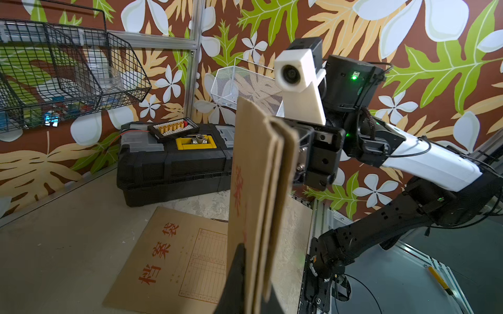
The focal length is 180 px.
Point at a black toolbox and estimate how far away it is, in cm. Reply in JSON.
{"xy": [161, 173], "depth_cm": 49.4}
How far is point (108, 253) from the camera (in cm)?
42.9
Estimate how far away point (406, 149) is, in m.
0.271
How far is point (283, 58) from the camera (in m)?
0.170
